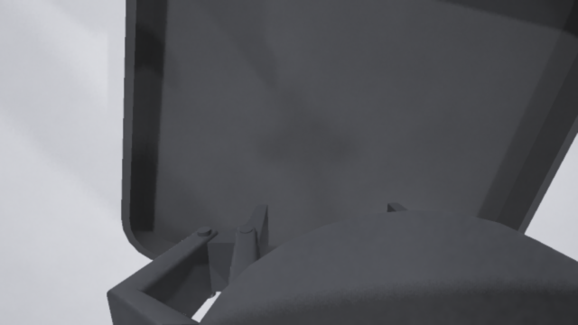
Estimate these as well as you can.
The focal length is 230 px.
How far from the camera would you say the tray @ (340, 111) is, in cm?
16.8 centimeters
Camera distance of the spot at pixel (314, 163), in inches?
7.0 inches
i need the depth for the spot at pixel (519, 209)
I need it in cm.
17.5 centimeters
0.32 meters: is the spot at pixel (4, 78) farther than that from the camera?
no
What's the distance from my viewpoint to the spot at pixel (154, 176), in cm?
18.1 centimeters
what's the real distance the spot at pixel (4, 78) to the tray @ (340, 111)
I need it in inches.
9.5 inches
